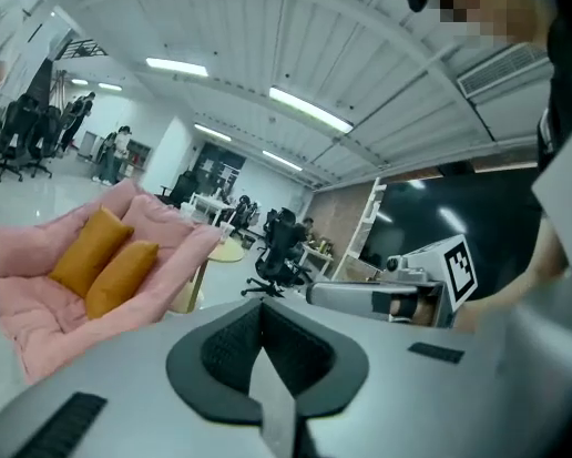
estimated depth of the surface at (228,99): 289.4 centimeters
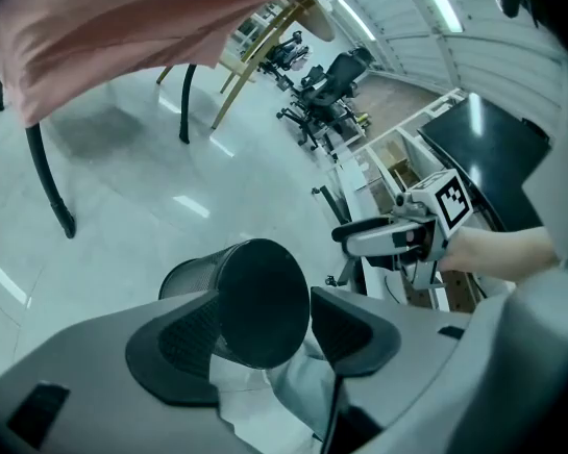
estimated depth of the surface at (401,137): 137.8 centimeters
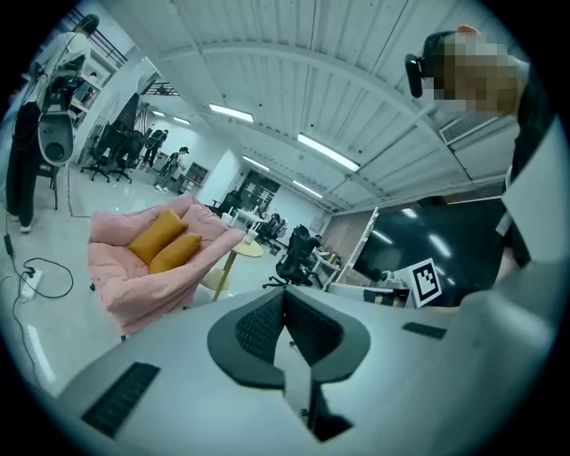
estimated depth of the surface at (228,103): 249.1 centimeters
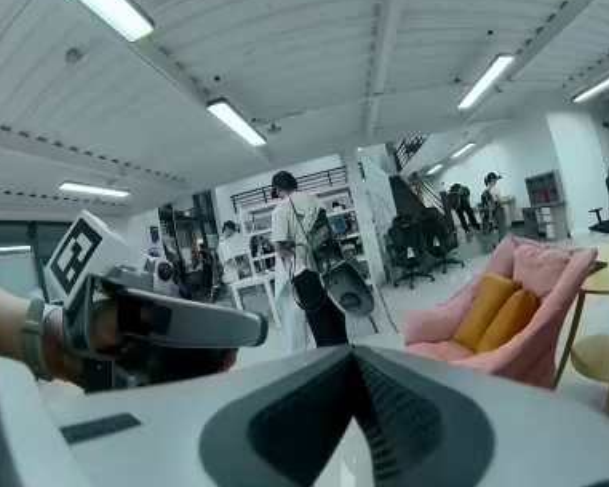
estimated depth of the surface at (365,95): 277.1 centimeters
